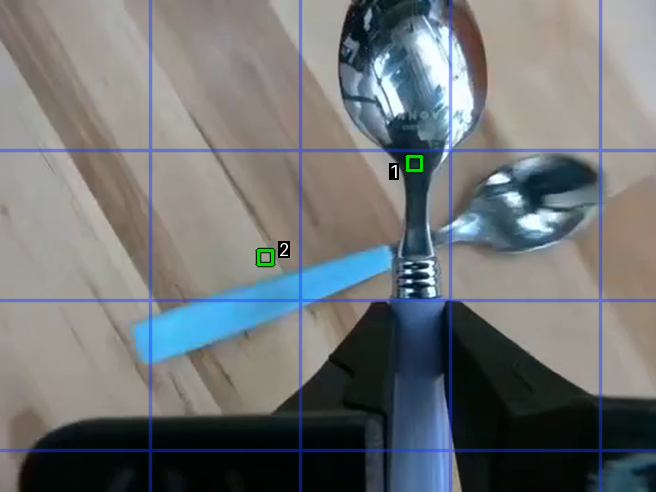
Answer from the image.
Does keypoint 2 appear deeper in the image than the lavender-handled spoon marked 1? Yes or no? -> Yes
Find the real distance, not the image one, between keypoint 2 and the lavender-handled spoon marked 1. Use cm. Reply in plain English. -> Measured in 3D, the distance from keypoint 2 to the lavender-handled spoon marked 1 is 8 cm.
